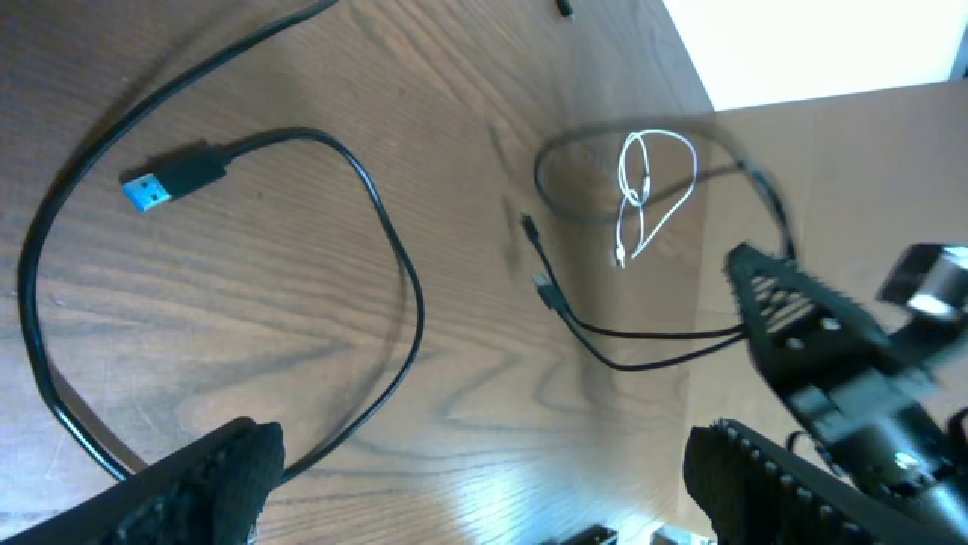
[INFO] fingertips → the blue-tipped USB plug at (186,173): 19.1 centimeters.
